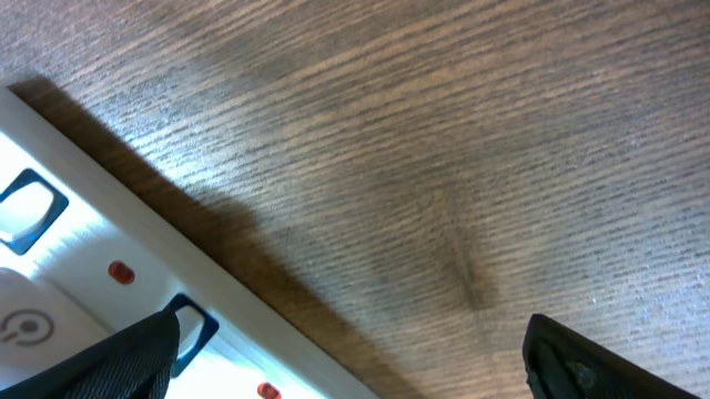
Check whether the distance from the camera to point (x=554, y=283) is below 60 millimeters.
no
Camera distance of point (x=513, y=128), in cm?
I'd estimate 9.5 centimeters.
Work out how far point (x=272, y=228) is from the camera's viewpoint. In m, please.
Somewhere near 0.111 meters.
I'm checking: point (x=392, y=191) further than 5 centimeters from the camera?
yes
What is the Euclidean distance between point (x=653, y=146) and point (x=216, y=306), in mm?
It comes to 125 millimeters.
